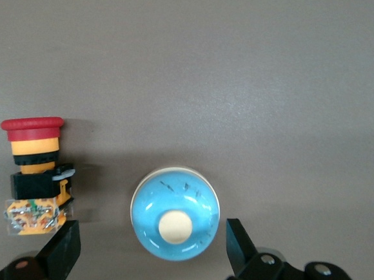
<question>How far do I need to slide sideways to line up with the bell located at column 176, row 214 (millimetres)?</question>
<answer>right by 15</answer>
